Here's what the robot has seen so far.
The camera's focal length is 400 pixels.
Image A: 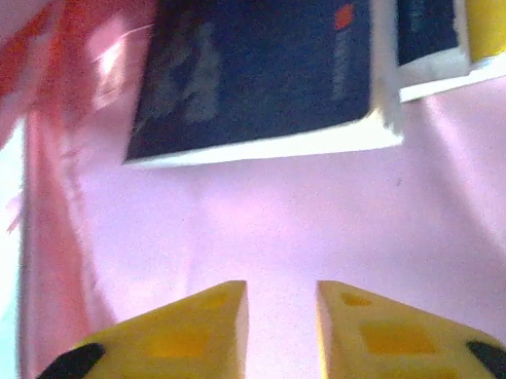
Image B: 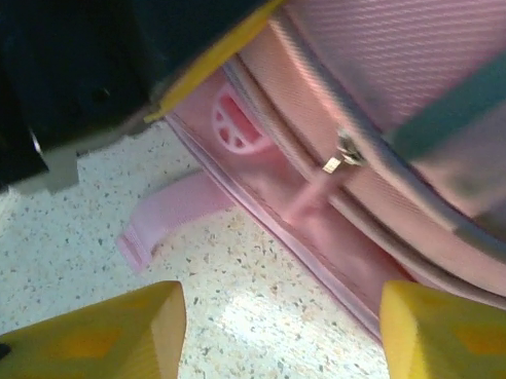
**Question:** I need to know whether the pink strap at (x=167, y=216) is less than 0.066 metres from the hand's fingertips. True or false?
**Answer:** False.

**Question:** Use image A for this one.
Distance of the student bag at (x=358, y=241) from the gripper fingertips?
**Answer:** 0.068 metres.

